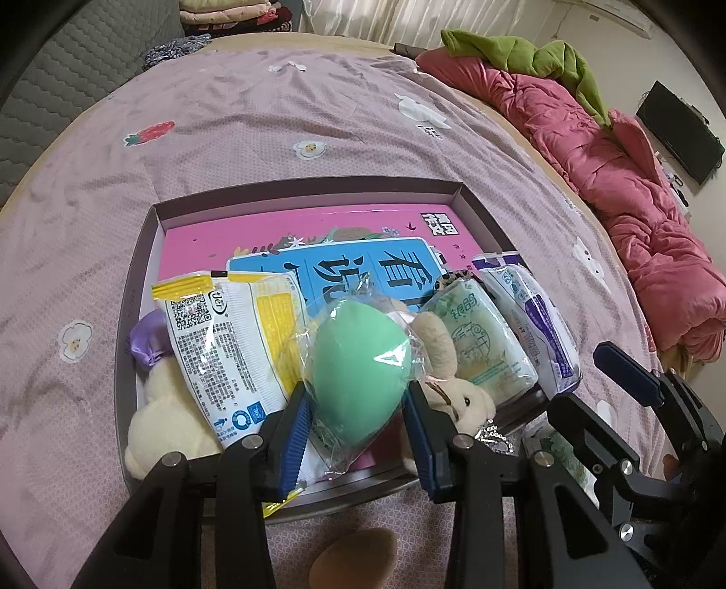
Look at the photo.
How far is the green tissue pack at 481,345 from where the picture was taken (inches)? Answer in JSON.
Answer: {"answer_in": 5.7}
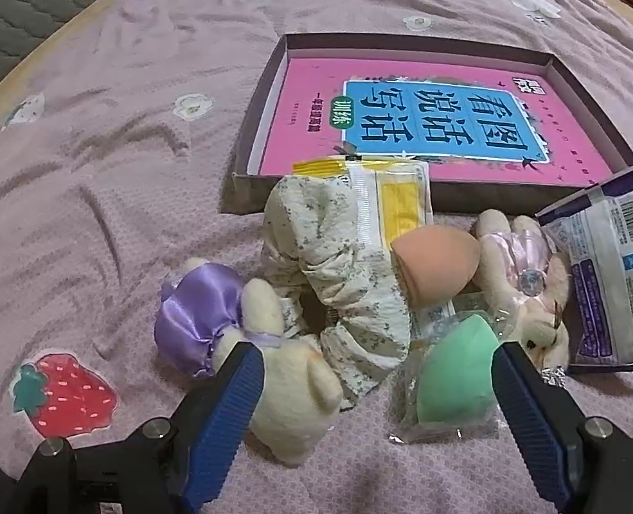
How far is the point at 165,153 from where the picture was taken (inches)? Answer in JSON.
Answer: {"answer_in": 11.9}
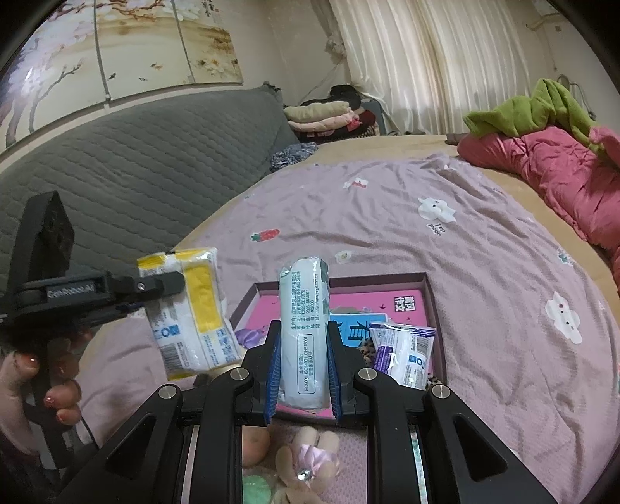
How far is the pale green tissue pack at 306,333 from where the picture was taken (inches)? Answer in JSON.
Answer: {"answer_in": 4.2}
